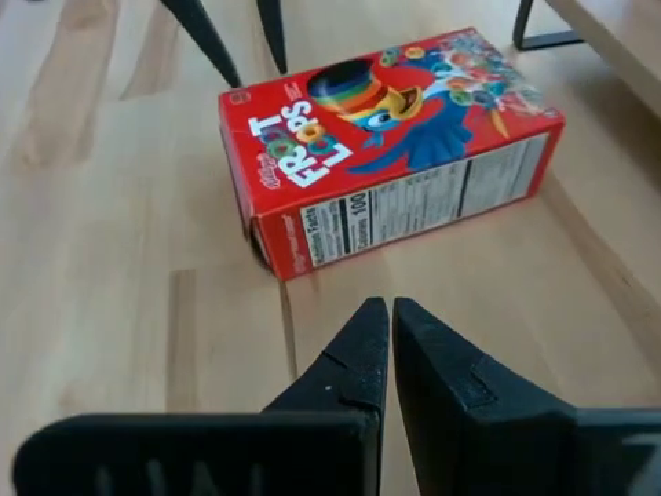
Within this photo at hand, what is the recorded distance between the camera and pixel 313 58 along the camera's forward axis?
0.282 meters

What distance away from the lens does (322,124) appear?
17.4cm

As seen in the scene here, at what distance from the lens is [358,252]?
0.190m

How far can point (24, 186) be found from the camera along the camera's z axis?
23.2cm

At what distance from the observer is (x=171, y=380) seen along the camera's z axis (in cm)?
16.5

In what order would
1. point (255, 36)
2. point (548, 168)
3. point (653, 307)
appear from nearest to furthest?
point (653, 307), point (548, 168), point (255, 36)

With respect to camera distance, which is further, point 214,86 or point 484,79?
point 214,86

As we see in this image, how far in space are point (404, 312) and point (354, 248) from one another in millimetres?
90

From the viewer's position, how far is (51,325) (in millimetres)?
182

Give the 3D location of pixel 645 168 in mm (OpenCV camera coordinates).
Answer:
(151, -38, 204)

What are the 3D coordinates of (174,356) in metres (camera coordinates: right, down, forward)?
(-0.058, 0.040, 0.170)

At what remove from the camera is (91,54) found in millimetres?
305

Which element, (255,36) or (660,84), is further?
(255,36)

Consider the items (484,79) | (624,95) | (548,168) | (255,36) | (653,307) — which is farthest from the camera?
(255,36)

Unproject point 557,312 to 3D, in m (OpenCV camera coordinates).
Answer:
(0.087, 0.024, 0.166)

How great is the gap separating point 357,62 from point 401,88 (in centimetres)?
2.6

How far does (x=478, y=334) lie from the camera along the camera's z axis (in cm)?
16.4

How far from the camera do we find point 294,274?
0.596ft

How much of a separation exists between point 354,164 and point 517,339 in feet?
0.287

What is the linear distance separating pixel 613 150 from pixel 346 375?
0.211 meters

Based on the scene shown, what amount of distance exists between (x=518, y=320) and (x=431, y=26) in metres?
0.218

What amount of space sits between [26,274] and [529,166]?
0.218 m
